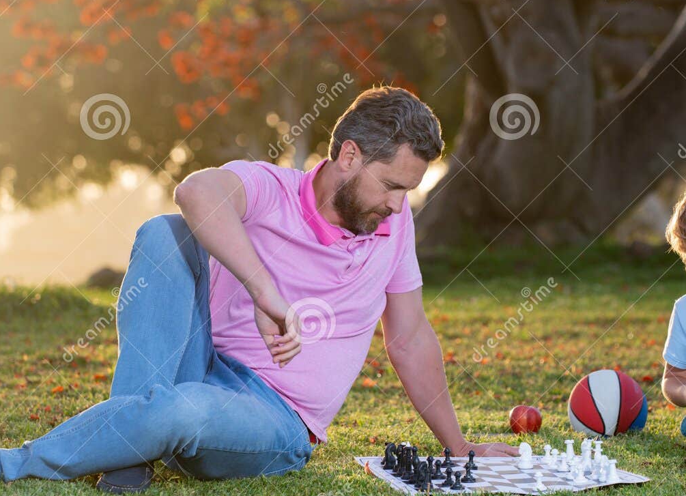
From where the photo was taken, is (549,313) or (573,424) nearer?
(573,424)

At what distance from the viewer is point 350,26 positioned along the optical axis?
18.9 metres

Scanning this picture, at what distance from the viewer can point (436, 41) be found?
26.0 meters

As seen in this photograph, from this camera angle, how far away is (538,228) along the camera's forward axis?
549 inches

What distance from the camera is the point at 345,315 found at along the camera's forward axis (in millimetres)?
4144

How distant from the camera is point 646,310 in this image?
9.90m

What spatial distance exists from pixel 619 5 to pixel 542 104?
12.9ft

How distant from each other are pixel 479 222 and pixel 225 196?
10544mm

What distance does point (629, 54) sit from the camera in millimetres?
17185

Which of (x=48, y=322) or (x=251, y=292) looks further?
(x=48, y=322)

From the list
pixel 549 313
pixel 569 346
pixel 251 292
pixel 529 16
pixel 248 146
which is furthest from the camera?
pixel 248 146

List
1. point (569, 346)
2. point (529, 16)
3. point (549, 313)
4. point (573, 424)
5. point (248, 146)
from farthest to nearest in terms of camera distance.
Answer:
point (248, 146) > point (529, 16) > point (549, 313) > point (569, 346) > point (573, 424)

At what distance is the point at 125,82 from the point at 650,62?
16.6m

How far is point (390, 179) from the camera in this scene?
3.90 metres

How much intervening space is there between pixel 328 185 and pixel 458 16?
10334mm

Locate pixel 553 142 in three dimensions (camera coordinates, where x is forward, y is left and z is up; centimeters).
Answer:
(1347, -265, 133)

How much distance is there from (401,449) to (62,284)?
6886 mm

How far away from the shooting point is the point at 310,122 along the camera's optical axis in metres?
27.4

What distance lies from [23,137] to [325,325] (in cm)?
2667

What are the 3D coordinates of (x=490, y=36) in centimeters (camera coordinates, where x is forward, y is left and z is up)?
(1375, -189, 271)

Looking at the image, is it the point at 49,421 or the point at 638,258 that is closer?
the point at 49,421

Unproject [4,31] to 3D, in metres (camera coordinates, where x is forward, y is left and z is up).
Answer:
(27.48, 8.41, 5.41)

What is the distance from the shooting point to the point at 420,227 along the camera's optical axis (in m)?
14.4
